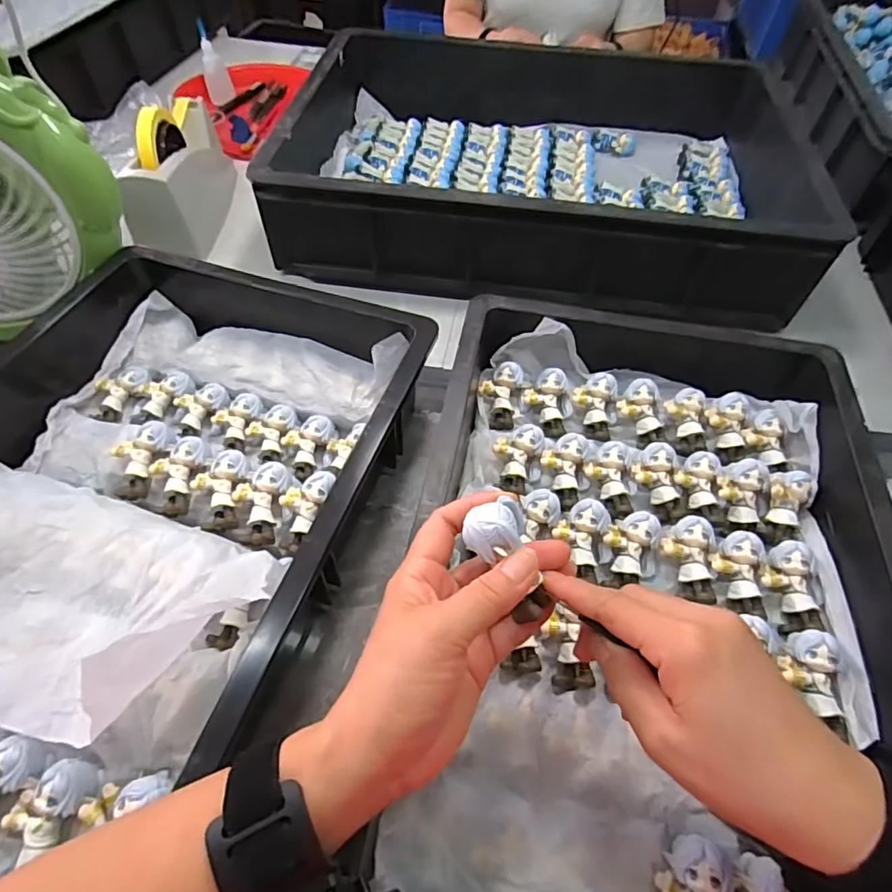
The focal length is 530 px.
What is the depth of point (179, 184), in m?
0.614
